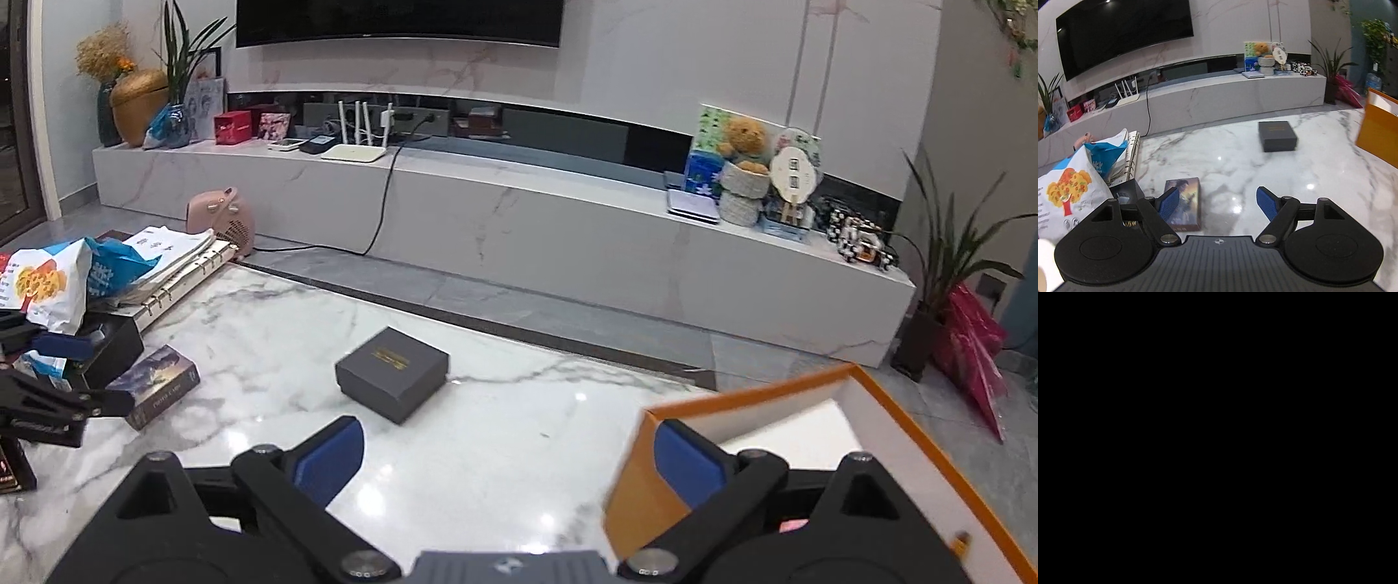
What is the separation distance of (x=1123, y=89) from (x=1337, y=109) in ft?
6.544

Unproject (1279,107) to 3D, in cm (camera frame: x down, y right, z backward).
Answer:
(-37.6, 52.7, -136.4)

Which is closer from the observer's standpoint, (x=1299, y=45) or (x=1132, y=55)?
(x=1132, y=55)

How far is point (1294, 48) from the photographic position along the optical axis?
1291 mm

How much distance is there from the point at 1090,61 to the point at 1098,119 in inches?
20.25

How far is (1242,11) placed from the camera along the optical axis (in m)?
1.038

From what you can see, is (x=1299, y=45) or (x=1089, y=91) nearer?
(x=1089, y=91)

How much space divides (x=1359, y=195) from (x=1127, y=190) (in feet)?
1.276

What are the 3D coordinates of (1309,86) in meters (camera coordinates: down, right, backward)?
(-0.587, 0.822, -1.288)

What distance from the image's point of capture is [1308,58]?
1.376 m

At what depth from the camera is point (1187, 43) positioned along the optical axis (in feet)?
3.757

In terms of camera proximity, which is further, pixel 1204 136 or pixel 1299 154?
pixel 1204 136

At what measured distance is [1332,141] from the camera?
1.108 ft

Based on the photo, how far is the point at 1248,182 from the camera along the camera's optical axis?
0.277 meters

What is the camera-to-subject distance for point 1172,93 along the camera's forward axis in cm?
113.0

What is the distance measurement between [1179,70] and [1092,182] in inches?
53.43

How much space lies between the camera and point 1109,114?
1089 mm

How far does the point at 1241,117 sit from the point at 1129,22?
3.939ft

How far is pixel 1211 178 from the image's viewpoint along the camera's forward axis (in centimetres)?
29.6

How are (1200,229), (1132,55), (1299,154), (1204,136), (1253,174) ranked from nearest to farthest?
(1200,229) → (1253,174) → (1299,154) → (1204,136) → (1132,55)

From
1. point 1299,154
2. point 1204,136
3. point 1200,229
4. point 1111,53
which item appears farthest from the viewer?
point 1111,53

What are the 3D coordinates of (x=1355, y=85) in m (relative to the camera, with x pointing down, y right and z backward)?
(-0.934, 1.946, -1.653)

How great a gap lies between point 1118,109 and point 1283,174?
1.245 meters
